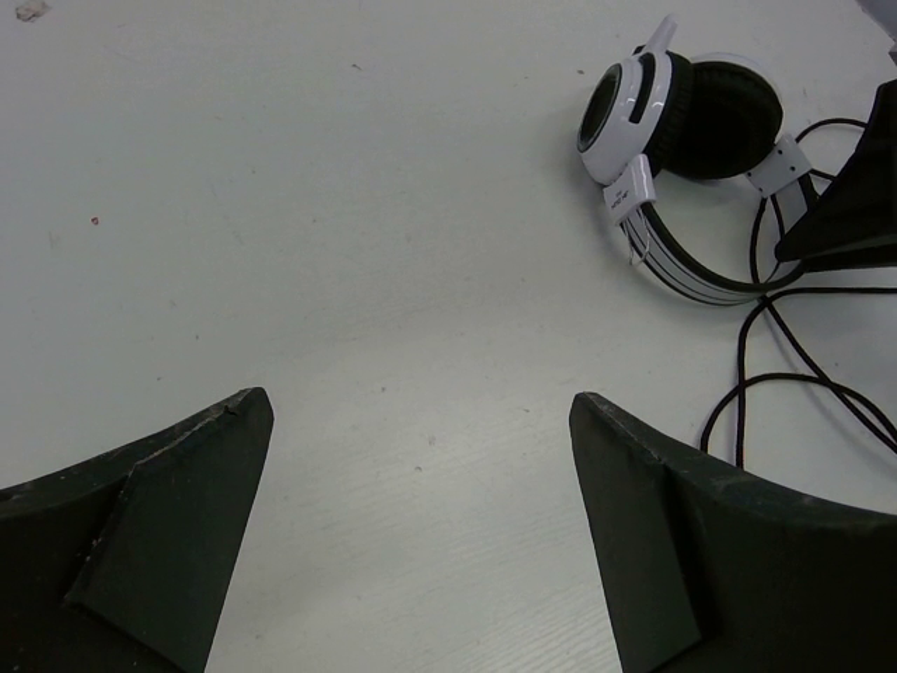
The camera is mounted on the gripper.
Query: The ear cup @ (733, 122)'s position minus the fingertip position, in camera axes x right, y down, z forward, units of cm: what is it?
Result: 22.4, -17.9, 25.4
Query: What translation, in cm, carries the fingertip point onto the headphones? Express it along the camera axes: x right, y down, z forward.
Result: 20.2, -18.5, 26.2
